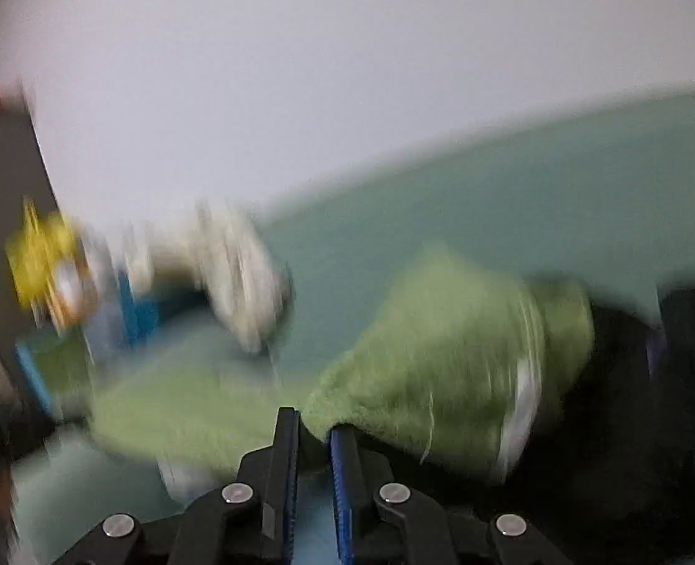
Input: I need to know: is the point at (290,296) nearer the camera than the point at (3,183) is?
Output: Yes.
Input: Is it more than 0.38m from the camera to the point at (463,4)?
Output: Yes.
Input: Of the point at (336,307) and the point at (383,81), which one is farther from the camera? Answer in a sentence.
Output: That would be the point at (336,307).
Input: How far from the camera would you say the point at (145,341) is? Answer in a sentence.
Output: It's roughly 0.818m from the lens.
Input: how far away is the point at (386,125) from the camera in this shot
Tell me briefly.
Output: 0.658m or so.
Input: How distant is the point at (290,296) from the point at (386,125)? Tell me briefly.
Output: Looks like 0.383m.
